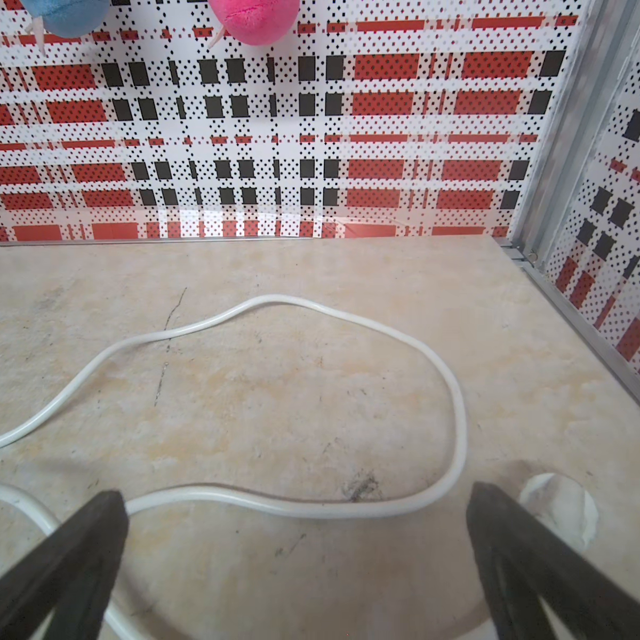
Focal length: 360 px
From the wrist camera view, how far is the pink plush seen at 255,28 from the fingertips?
32.8cm

